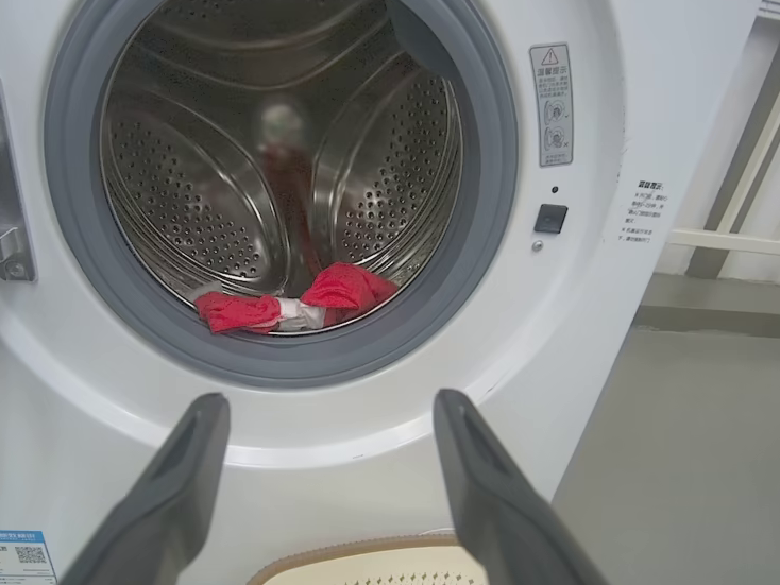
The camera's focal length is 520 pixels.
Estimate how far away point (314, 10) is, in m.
0.612
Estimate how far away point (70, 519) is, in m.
0.514
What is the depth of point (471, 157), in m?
0.401
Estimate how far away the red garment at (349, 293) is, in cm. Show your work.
Real span: about 5.9 cm
Endpoints: (326, 269), (366, 311)
Span in the image = sqrt((366 - 326)^2 + (311 - 269)^2) = 58 px
Distance = focal length * real span / span in the image = 520 * 5.9 / 58 = 52.9 cm
